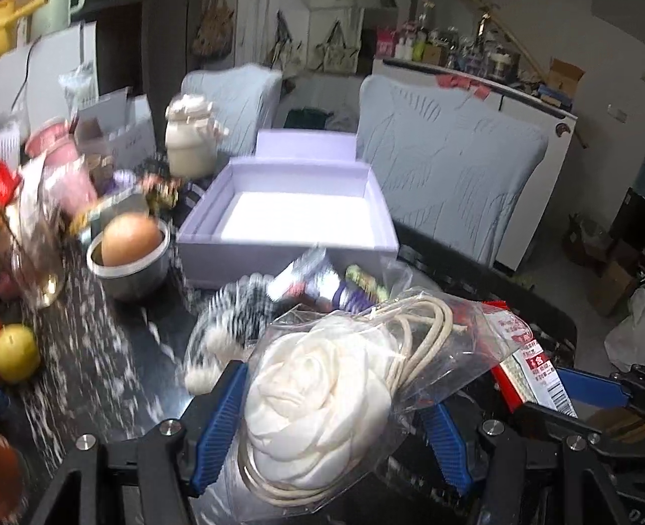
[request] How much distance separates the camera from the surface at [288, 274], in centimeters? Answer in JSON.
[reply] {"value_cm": 25.9}
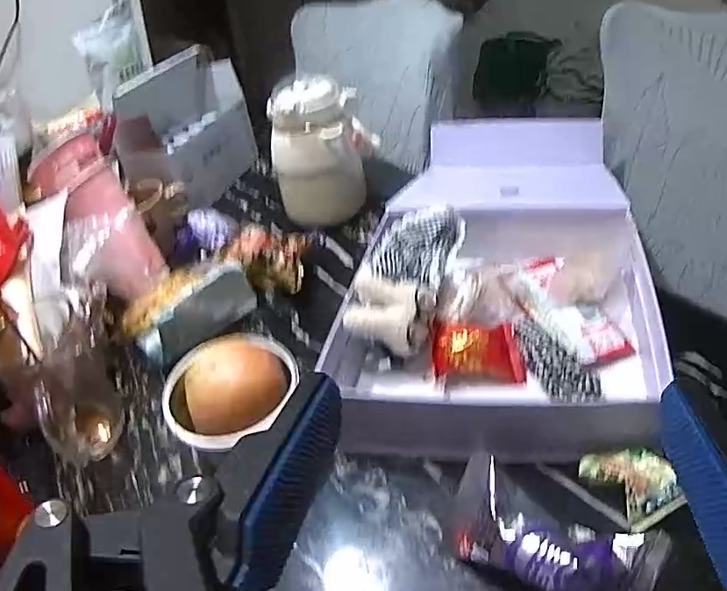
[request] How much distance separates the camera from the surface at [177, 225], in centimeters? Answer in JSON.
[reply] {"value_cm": 61.2}
